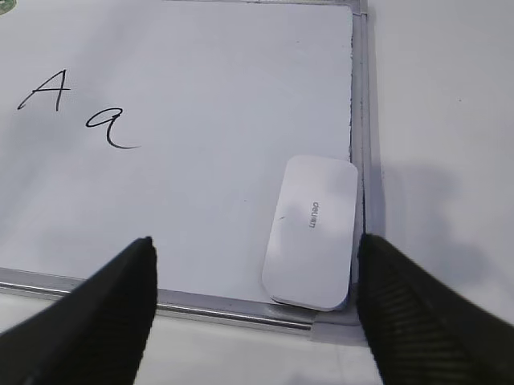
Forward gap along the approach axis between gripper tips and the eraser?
Roughly 6.3 in ahead of the tips.
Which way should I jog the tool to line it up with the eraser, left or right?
Right, I think.
